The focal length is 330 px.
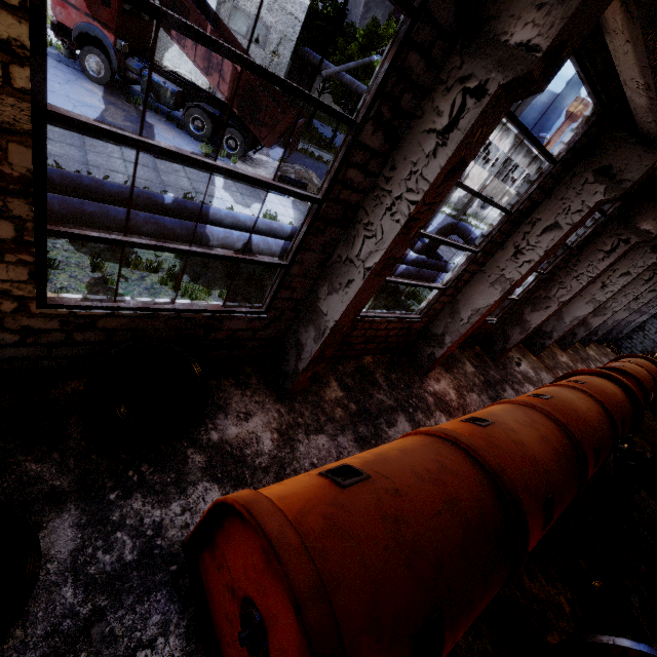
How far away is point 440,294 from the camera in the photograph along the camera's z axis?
7945 millimetres

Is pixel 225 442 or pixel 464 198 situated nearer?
pixel 225 442

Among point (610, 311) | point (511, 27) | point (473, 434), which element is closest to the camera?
point (511, 27)

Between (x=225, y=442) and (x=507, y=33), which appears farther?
(x=225, y=442)

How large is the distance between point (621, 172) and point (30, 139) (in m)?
8.48

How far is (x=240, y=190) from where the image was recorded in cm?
1340

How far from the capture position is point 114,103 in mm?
13500

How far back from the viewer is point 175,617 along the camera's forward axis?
3.47 meters

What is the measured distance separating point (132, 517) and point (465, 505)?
3878mm

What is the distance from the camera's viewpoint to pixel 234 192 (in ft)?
42.5

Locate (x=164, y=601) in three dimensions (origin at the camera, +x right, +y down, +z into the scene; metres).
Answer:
(-1.77, 2.95, 3.55)

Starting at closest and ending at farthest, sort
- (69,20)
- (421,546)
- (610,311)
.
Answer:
1. (421,546)
2. (69,20)
3. (610,311)

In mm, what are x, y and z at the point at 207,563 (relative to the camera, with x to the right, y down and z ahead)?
(-1303, 2534, 3549)

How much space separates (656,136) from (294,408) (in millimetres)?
7673

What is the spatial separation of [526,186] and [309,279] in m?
4.92

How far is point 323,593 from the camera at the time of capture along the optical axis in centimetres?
225

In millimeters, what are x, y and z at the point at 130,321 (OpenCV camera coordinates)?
(-2597, -88, 4316)

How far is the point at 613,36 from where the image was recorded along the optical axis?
12.2ft

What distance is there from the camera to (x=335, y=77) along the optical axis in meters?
20.7

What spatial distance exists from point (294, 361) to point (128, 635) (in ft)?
12.8

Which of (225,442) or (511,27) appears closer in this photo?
(511,27)

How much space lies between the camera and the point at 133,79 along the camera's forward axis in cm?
1397

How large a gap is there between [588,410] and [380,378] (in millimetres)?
4629
